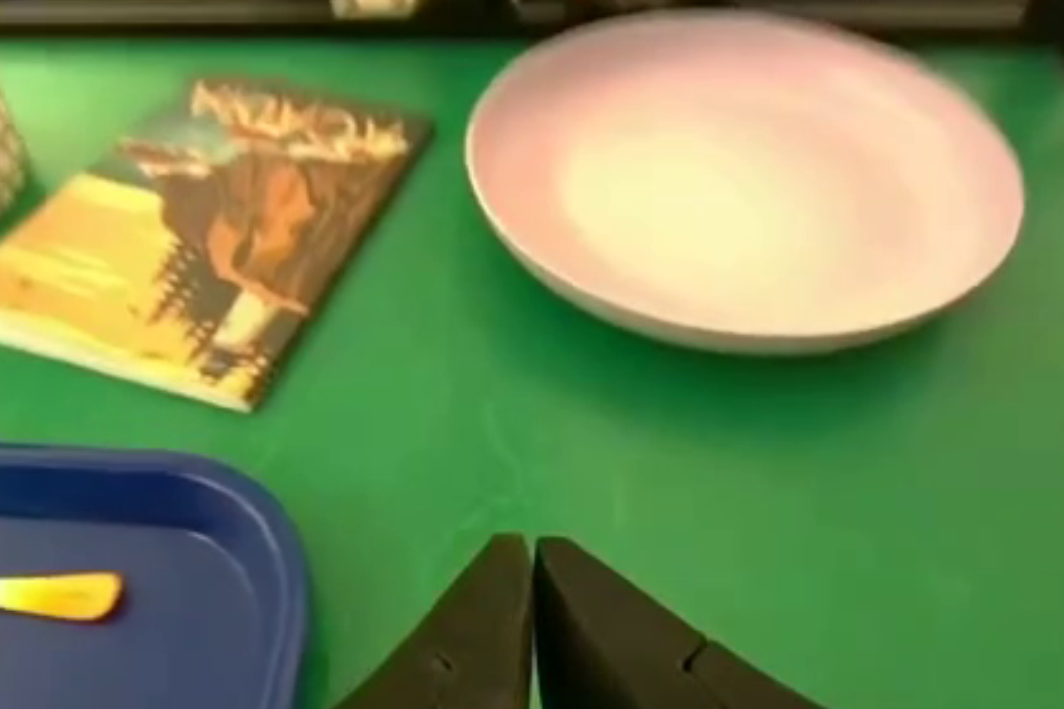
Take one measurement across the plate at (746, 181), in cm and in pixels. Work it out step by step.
Physical size ~ 27.9 cm
Opposite edges: (471, 172), (1022, 194)
Apparent size = sqrt((1022 - 471)**2 + (194 - 172)**2) = 551 px
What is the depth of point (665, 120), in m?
0.522
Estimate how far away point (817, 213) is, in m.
0.457
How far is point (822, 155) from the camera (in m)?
0.493
